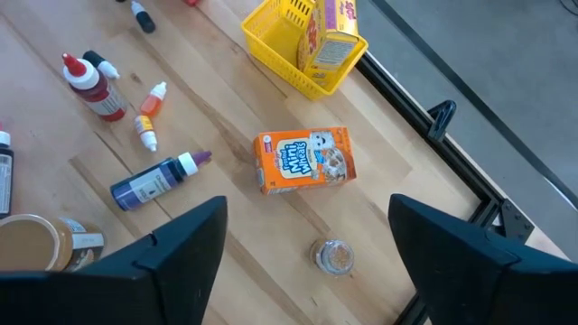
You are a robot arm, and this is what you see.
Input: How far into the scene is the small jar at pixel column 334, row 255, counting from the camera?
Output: 336 mm
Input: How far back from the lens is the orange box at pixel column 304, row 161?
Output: 373 mm
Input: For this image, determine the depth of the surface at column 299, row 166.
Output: 370 mm
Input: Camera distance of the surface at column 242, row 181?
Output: 393 mm
